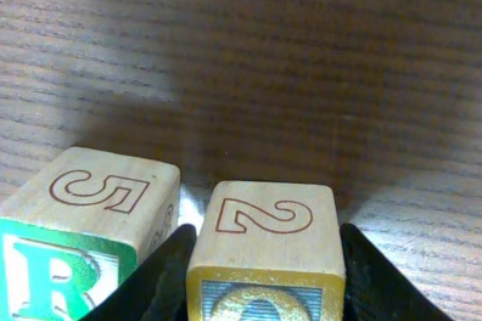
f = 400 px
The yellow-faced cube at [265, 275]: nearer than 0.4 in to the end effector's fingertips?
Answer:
no
